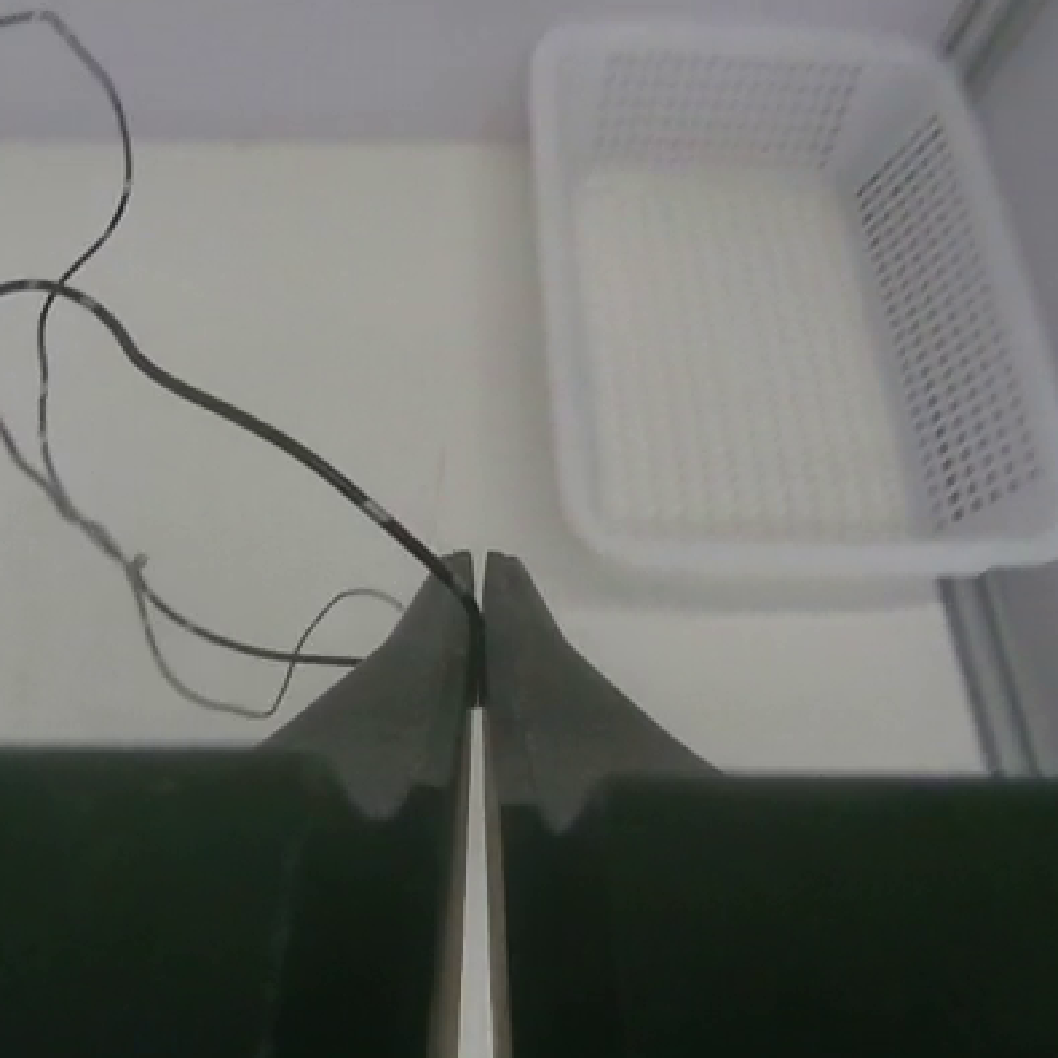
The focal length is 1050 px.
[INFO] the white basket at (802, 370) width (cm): 27.1
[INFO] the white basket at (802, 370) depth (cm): 66.1
